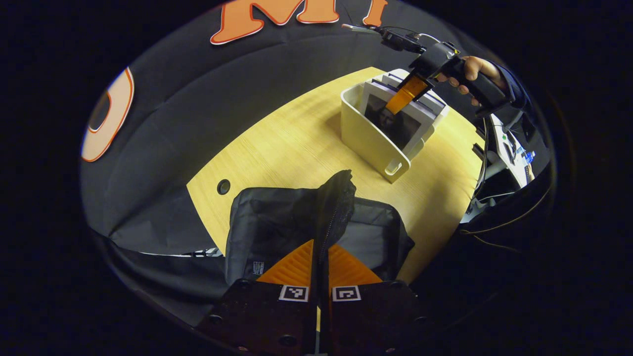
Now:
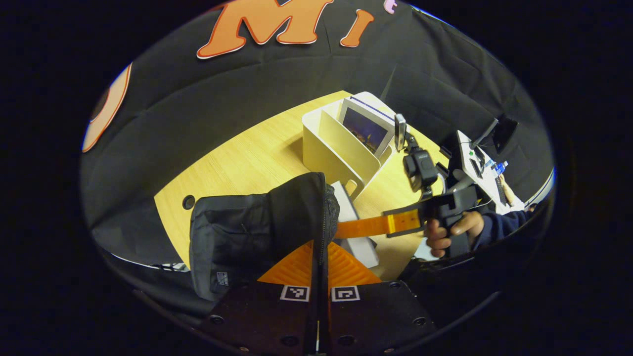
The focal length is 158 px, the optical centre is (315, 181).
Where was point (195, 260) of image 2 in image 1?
[232, 248]
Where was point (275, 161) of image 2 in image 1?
[312, 139]
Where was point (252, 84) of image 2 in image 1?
[279, 63]
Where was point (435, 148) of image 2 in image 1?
[471, 128]
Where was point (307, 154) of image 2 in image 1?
[346, 131]
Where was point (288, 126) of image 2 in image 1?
[321, 102]
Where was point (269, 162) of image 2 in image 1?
[306, 140]
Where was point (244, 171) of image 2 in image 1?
[280, 151]
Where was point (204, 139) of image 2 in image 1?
[234, 122]
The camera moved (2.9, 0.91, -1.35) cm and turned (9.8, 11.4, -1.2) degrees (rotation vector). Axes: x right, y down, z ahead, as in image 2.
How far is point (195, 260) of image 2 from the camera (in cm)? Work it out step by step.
Same point in image 1: (232, 248)
Lens distortion: too large to triangulate
Estimated depth ≈ 26.0 cm
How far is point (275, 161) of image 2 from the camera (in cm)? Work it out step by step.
Same point in image 1: (312, 139)
Lens distortion: too large to triangulate
Estimated depth ≈ 53.0 cm
